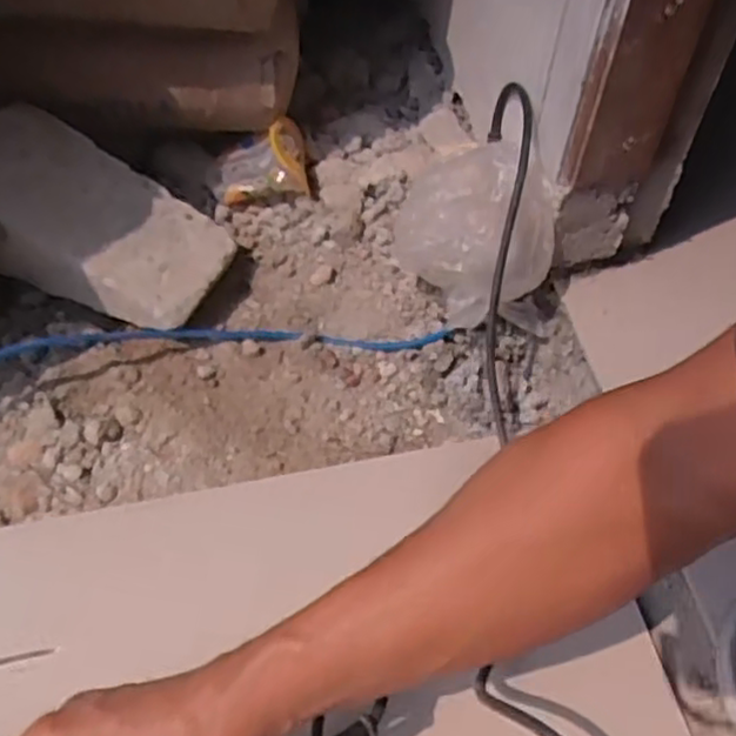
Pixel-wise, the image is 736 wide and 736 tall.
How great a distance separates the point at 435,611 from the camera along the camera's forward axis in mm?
329

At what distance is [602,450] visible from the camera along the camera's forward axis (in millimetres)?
318

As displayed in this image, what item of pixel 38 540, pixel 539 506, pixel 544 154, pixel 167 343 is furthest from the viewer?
pixel 167 343

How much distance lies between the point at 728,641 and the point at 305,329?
1.283 feet

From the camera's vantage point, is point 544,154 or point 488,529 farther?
point 544,154

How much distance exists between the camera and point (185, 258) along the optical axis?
0.643 m

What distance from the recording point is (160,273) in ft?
2.067

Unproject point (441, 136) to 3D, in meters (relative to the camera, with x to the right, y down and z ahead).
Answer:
(0.071, -0.218, 0.738)

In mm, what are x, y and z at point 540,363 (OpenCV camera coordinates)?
(149, -5, 671)

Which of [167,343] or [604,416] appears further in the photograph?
[167,343]

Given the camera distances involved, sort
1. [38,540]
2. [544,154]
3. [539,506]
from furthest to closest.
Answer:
[544,154] > [38,540] > [539,506]

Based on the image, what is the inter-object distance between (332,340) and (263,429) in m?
0.093

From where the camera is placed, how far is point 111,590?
515 mm

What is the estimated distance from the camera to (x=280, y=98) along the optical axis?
0.700 meters

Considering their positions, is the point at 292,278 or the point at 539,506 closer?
the point at 539,506

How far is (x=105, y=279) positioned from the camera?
0.618 meters

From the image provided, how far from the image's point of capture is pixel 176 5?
0.600 metres

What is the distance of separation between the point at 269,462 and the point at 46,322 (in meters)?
0.221

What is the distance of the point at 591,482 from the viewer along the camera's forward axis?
0.317 m

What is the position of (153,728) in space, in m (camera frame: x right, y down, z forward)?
(-0.083, 0.143, 0.345)

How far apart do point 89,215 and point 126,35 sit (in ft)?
0.454

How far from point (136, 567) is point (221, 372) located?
177mm

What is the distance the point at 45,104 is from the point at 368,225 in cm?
27.5
